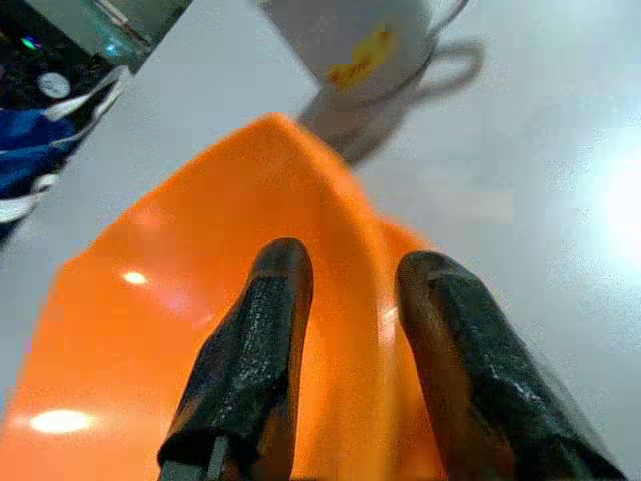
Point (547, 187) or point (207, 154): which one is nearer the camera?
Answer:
Point (547, 187).
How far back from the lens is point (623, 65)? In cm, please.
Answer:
~14.3 centimetres.
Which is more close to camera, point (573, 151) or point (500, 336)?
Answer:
Point (500, 336).
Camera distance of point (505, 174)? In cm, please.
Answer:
~14.7 centimetres.
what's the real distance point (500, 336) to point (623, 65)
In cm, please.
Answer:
~13.4 centimetres.
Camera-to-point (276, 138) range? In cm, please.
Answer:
~16.2 centimetres.
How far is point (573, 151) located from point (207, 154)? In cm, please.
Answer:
~14.5 centimetres.
